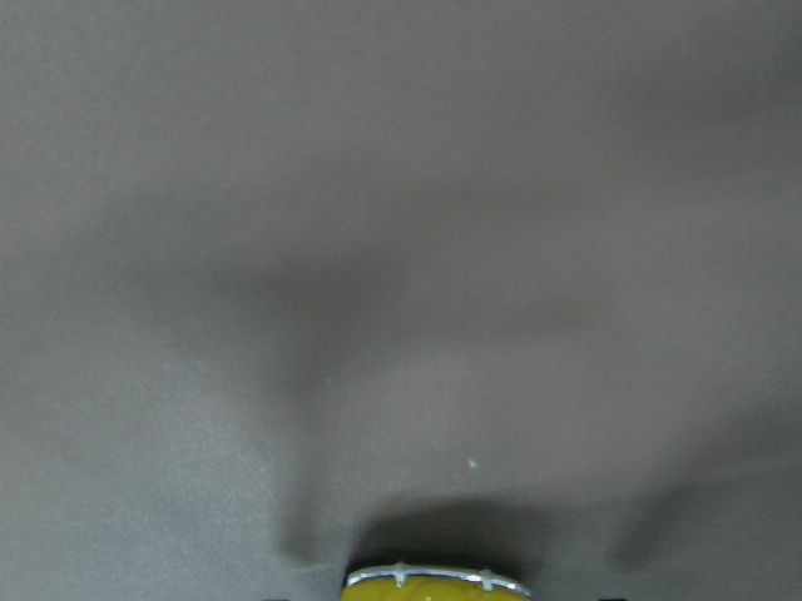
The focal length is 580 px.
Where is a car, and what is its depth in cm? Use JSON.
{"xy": [432, 584], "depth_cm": 13.5}
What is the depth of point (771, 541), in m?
0.142
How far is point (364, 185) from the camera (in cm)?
9.3
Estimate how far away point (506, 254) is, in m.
0.100
